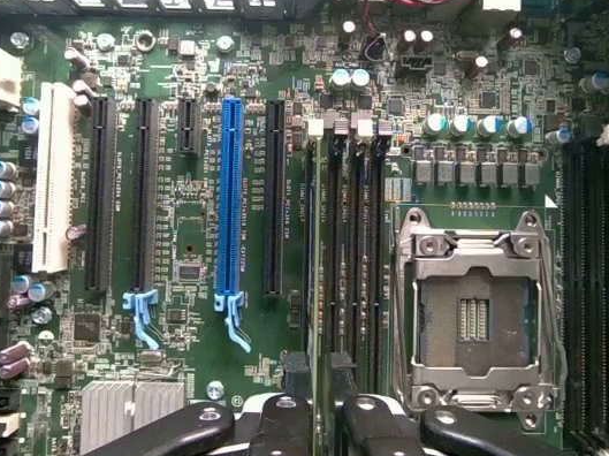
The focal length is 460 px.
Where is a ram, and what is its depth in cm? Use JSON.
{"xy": [312, 257], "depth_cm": 21.2}
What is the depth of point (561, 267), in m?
0.219
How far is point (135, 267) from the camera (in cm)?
20.8
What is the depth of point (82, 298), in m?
0.215
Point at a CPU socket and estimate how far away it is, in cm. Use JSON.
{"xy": [474, 310], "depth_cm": 21.5}
